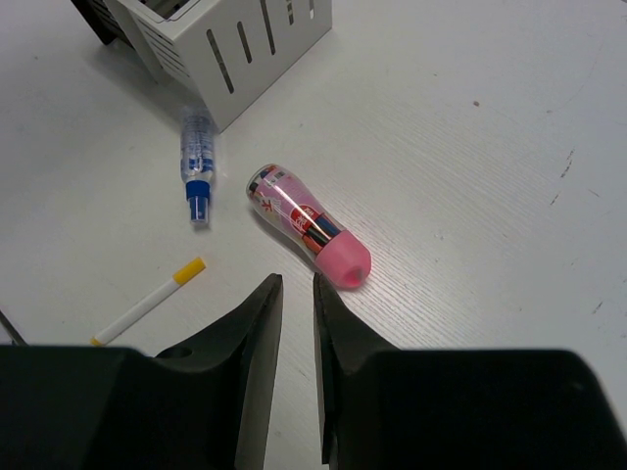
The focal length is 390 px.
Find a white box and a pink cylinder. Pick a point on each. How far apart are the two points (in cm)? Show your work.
White box: at (235, 39), depth ≈ 34.6 cm
Pink cylinder: at (309, 224), depth ≈ 33.2 cm
Offset across the image ≈ 18.2 cm
Depth offset = 34.6 - 33.2 = 1.4 cm
Total distance = √(offset across the image² + depth offset²) = √(18.2² + 1.4²) = 18.3 cm
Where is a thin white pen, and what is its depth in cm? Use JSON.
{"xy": [148, 303], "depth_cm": 36.0}
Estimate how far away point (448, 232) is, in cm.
36.2
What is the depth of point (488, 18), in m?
0.440
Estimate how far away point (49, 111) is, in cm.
44.6
